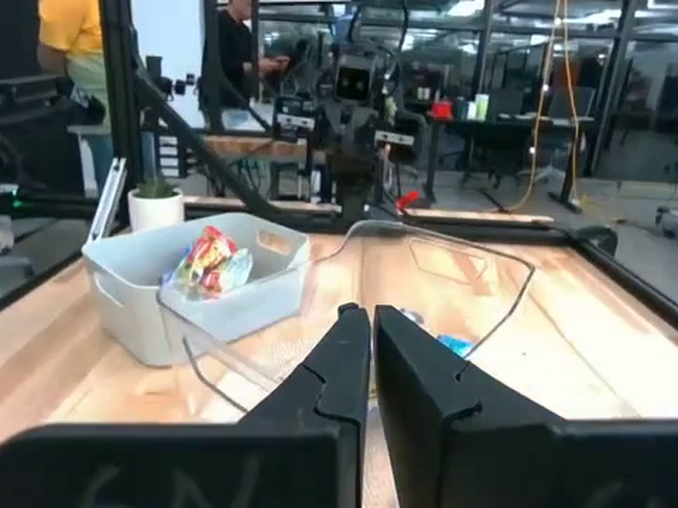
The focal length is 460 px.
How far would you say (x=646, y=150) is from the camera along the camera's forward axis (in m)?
4.40

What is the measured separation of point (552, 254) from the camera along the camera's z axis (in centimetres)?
72.1

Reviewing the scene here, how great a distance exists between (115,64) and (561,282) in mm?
697

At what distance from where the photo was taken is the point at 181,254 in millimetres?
517

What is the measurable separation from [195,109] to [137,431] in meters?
2.20

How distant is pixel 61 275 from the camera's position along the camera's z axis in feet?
1.82

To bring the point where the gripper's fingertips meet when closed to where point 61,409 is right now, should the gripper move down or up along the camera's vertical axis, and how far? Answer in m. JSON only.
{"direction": "down", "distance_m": 0.098}

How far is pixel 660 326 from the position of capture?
0.51 meters

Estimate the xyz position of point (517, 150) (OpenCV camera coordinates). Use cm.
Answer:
(170.0, -98.9, 438.0)

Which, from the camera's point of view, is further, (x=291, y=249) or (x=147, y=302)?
(x=291, y=249)

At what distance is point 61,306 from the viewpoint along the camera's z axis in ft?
1.59

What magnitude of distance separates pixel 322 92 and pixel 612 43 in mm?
4727

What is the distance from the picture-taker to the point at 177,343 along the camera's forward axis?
0.39m

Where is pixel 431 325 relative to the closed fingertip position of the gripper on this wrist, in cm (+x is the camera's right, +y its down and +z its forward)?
(8.8, 5.7, 38.2)

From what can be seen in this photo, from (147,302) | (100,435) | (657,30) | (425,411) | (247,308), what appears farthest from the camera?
(657,30)

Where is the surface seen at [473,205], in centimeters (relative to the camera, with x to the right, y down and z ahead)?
(116.8, -42.3, 400.1)

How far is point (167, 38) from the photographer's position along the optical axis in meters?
2.19

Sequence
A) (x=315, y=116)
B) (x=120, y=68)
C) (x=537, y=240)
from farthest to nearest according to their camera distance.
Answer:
(x=537, y=240), (x=120, y=68), (x=315, y=116)

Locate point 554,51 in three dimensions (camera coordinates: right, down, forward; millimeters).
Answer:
(1970, -1854, 4187)

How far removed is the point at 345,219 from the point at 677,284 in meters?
2.92

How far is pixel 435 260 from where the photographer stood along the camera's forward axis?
2.202 ft

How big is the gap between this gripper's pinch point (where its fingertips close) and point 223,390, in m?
0.29

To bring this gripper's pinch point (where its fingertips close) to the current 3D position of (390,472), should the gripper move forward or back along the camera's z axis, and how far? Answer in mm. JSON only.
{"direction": "forward", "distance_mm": 183}

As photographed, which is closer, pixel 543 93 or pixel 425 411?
pixel 425 411

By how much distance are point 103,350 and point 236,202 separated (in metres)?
0.48

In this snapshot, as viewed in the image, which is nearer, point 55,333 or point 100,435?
point 100,435

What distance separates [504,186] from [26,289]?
458.1 cm
